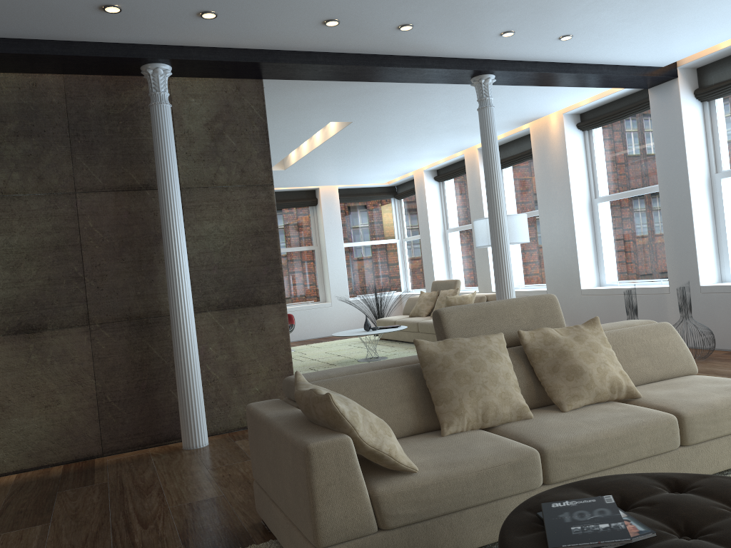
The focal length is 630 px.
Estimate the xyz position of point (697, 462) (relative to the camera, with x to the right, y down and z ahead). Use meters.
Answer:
(1.55, 0.88, 2.96)

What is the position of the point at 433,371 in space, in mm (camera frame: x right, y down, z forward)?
(326, 466, 3027)

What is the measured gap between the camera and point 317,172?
428 inches

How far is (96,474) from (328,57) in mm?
3585

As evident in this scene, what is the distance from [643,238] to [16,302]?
265 inches

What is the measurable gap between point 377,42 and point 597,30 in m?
1.87

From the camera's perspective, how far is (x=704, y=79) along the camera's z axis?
673 centimetres

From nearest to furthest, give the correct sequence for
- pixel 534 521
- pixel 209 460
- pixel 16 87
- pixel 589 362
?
pixel 534 521
pixel 589 362
pixel 209 460
pixel 16 87

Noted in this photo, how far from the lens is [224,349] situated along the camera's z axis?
515 cm

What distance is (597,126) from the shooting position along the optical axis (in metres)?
8.16

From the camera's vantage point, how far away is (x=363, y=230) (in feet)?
44.1

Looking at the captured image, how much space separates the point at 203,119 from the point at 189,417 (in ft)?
7.78

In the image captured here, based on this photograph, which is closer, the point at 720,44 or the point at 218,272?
the point at 218,272

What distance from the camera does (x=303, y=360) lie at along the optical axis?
30.0 feet

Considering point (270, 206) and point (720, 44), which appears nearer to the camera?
point (270, 206)

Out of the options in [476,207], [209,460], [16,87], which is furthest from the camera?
[476,207]

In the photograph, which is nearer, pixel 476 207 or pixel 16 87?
pixel 16 87

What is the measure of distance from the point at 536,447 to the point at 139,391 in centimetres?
333

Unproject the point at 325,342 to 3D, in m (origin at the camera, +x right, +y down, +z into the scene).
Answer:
(-0.72, 1.24, 11.37)

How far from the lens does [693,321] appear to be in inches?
268

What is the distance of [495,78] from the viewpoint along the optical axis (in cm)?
602

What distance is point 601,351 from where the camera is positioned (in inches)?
131

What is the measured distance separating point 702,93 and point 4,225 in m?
6.70
